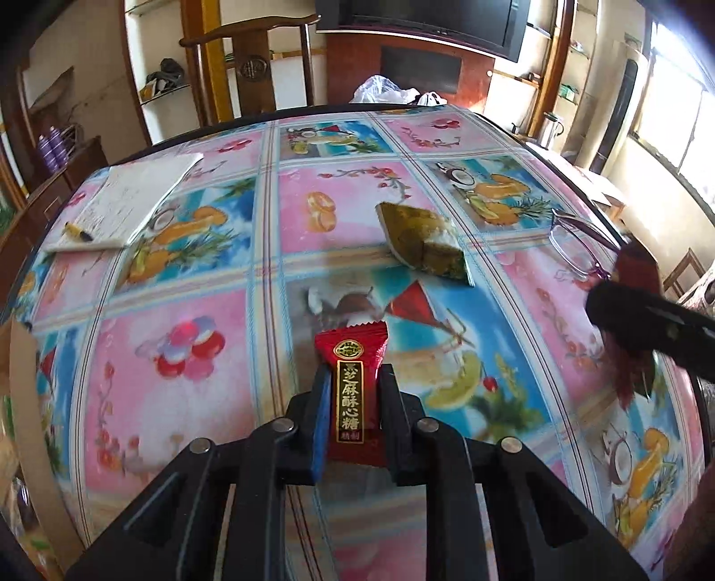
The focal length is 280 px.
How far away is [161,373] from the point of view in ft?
0.407

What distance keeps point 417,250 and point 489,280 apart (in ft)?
0.192

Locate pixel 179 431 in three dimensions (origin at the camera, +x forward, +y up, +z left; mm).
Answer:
(108, -66, 90)

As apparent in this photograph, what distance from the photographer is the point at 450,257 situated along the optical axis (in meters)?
0.161

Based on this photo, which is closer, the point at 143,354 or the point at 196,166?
the point at 143,354

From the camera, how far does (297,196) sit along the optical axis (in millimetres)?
217

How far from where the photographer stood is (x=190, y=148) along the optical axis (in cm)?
30.7

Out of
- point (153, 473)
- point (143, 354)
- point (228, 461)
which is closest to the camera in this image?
point (228, 461)

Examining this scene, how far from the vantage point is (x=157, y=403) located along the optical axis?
114mm

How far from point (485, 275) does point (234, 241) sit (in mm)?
180

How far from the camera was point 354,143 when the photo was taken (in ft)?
0.949

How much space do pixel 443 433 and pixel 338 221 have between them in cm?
16.4

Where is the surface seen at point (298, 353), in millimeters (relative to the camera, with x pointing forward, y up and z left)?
(137, -27, 29)

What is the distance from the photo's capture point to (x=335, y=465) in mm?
106

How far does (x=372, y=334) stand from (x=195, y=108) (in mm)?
1415

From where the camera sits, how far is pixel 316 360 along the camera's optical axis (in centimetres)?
13.4

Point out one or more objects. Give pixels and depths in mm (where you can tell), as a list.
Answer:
- open notebook [130, 206]: 219 mm
- yellow pen [78, 233]
- table [250, 250]: 178 mm
- slim red candy packet [351, 393]: 105 mm
- green-and-gold snack packet [422, 239]: 151 mm

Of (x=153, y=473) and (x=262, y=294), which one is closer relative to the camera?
(x=153, y=473)
